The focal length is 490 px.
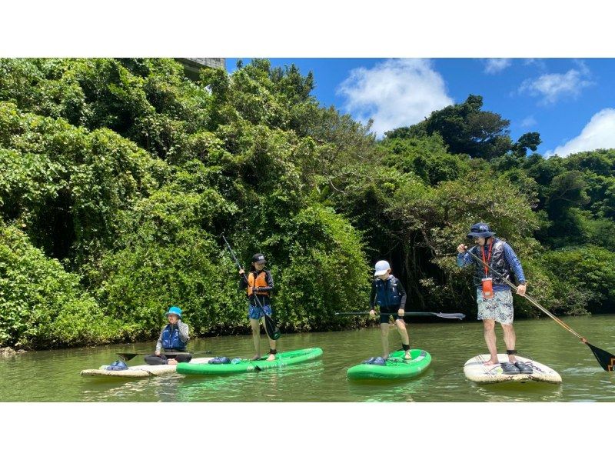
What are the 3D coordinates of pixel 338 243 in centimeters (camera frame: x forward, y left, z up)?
(1590, -101, -43)

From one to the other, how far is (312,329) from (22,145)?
32.8 ft

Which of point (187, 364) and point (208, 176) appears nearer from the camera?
point (187, 364)

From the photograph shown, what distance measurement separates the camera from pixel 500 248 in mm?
6254

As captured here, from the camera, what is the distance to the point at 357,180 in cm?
1978

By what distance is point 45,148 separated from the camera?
13.6 m

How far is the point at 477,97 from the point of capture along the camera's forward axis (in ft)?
144

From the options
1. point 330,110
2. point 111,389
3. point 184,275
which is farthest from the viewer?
point 330,110

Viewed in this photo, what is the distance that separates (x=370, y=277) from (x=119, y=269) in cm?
821

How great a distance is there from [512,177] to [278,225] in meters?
19.0

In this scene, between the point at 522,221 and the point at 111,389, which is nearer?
the point at 111,389

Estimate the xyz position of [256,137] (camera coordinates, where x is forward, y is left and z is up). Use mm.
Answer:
(16594, 1723, 3122)

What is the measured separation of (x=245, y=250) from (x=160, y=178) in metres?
3.72

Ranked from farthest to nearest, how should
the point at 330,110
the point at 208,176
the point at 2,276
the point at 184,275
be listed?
the point at 330,110 → the point at 208,176 → the point at 184,275 → the point at 2,276

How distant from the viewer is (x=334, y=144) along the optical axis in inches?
885

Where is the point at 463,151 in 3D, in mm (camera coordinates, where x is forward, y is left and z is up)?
(41156, -13014, 6587)

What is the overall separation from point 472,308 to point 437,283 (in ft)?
5.51

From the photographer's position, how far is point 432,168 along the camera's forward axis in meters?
25.9

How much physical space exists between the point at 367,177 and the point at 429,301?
18.6ft

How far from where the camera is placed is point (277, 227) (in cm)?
1603

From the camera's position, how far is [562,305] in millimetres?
22359

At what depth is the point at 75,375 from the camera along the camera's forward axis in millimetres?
7695

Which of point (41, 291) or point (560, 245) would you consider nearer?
point (41, 291)
